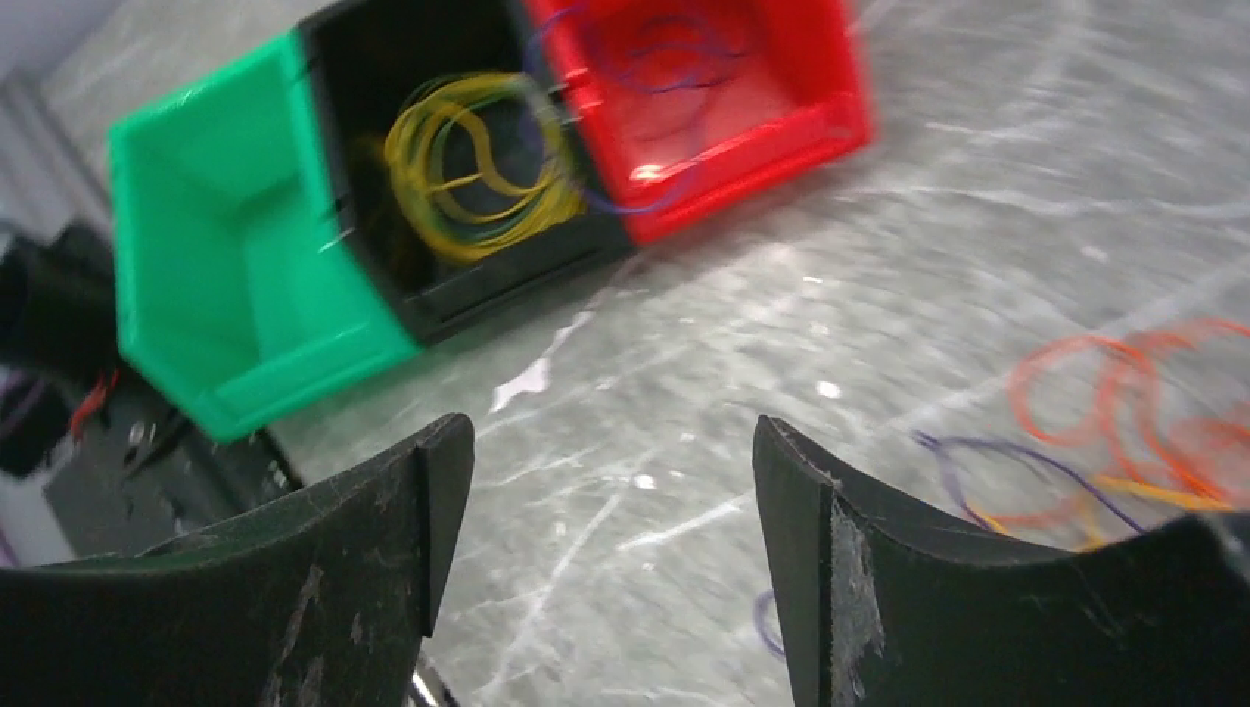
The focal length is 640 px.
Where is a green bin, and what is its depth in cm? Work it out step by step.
Position in the image: (258, 324)
Edges: (171, 95), (293, 409)
Apparent span = sqrt((293 - 171)^2 + (409 - 95)^2) = 337 px
Actual span ≈ 18.5 cm
Distance = focal length * actual span / apparent span = 640 * 18.5 / 337 = 35.1 cm
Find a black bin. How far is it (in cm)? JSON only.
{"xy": [383, 44], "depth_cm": 35.2}
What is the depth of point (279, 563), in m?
0.071
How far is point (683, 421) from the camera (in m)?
0.306
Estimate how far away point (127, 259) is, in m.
0.313
